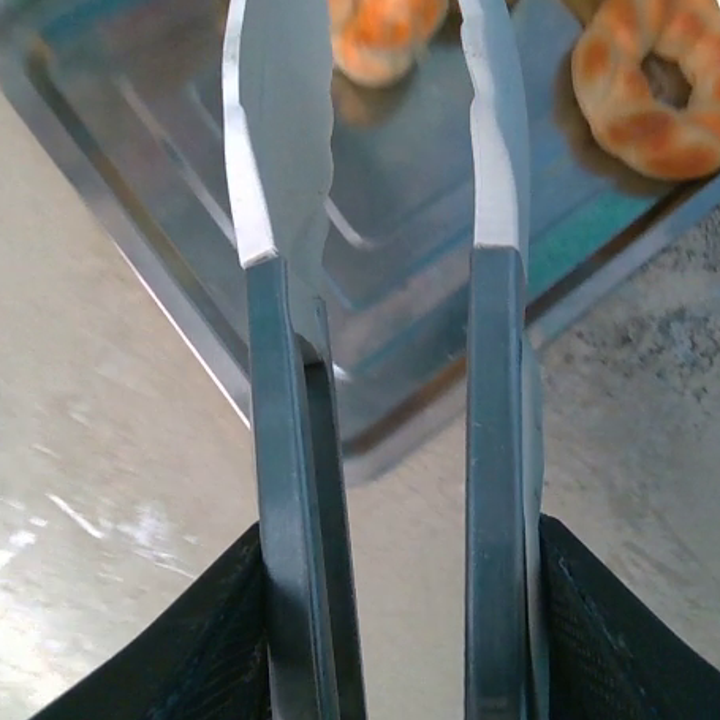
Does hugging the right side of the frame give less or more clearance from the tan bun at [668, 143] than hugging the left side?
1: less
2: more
1
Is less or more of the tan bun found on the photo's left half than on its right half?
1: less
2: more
1
